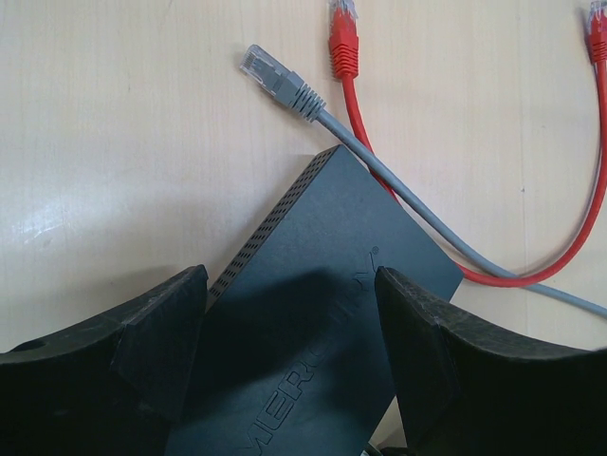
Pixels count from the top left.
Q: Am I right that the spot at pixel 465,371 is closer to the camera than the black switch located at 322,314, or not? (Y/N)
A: Y.
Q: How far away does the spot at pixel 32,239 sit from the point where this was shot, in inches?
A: 5.5 in or so.
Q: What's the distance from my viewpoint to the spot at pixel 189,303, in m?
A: Looks like 0.128 m.
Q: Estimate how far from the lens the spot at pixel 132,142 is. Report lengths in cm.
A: Somewhere near 15.4 cm.
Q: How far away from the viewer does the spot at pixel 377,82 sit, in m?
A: 0.205 m, roughly.
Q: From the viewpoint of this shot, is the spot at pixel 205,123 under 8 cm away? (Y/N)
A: N.
